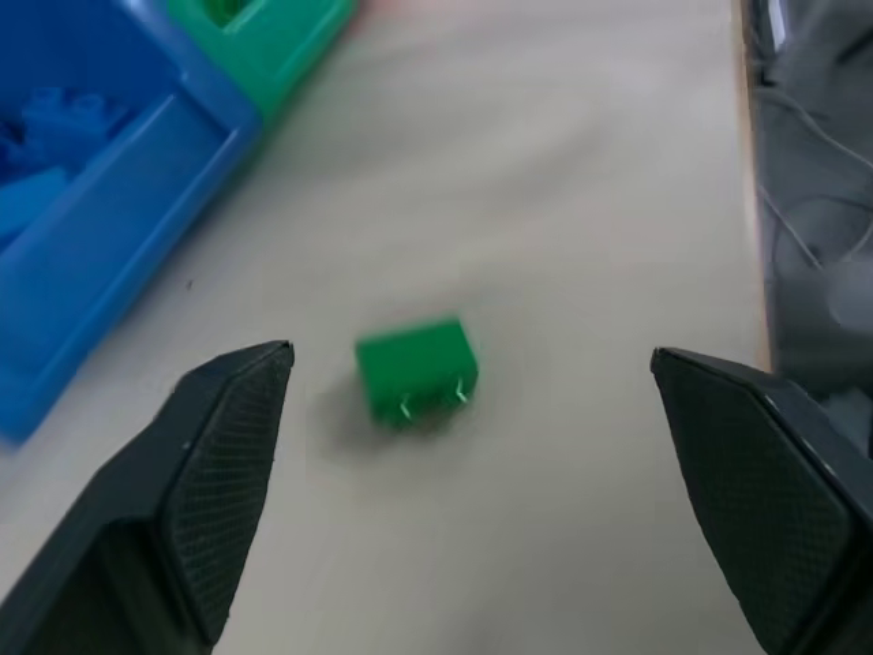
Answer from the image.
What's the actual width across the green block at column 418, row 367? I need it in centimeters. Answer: 3.1 centimeters
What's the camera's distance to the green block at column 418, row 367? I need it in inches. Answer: 5.7 inches
